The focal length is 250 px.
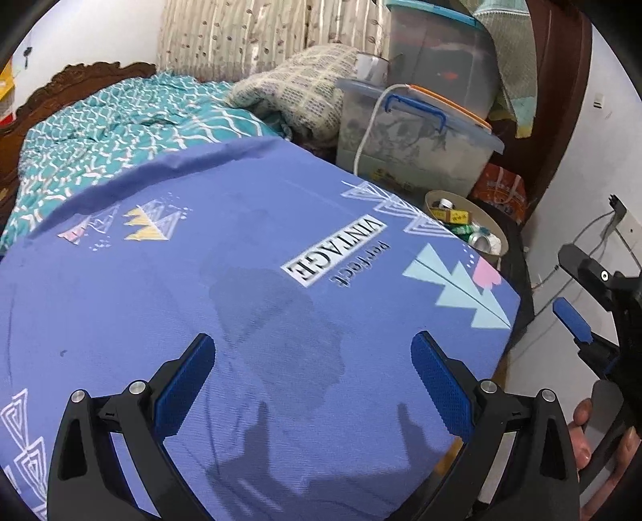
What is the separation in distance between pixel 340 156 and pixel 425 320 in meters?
0.605

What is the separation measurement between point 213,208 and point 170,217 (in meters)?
0.068

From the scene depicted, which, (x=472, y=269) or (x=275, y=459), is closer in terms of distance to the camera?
(x=275, y=459)

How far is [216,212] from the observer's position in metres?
0.327

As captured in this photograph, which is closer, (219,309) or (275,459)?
(275,459)

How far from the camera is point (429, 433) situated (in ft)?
0.511

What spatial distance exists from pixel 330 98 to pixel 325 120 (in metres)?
0.079

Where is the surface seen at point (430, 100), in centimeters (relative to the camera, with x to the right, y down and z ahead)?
(27.1, -39.8, 43.2)

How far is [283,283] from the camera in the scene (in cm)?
24.8

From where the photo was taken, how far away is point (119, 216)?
12.24 inches

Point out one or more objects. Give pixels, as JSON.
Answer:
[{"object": "teal quilt", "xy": [108, 132]}]

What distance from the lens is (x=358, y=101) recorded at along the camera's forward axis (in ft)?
1.765

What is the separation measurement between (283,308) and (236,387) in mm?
86

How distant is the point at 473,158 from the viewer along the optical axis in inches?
18.94

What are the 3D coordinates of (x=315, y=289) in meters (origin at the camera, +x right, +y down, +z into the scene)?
(0.000, 0.020, 0.249)

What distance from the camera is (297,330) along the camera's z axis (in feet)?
0.699

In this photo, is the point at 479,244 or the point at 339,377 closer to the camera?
the point at 339,377

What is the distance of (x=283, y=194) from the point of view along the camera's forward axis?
376 millimetres
